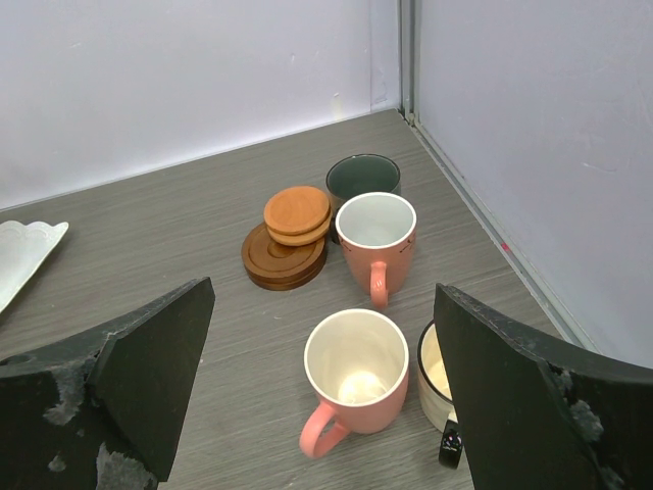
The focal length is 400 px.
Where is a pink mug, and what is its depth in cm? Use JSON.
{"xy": [357, 349], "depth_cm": 36.2}
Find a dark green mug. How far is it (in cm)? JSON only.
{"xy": [359, 174], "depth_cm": 51.1}
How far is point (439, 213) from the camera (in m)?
0.546
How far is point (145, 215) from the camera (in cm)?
63.5
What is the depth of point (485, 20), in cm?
47.3
